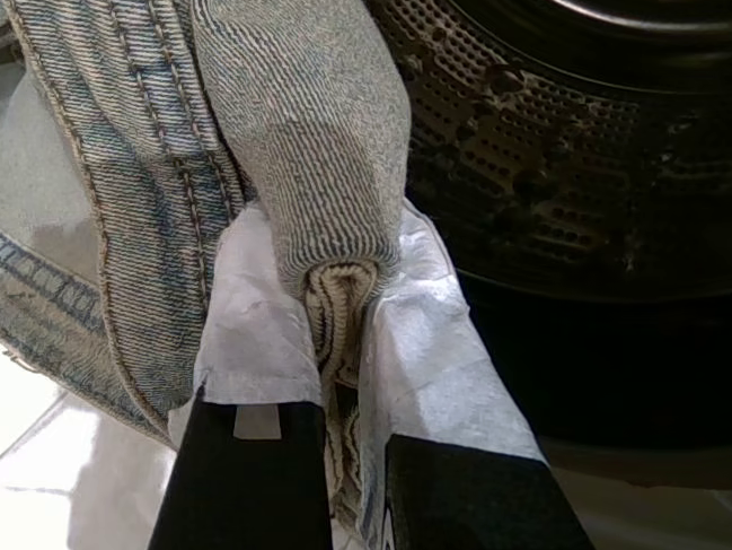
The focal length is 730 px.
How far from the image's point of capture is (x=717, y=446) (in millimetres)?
338

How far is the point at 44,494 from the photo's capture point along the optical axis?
70.7 centimetres

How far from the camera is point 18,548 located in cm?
68.4

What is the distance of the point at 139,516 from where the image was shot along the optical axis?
73.9 cm

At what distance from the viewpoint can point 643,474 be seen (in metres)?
0.374
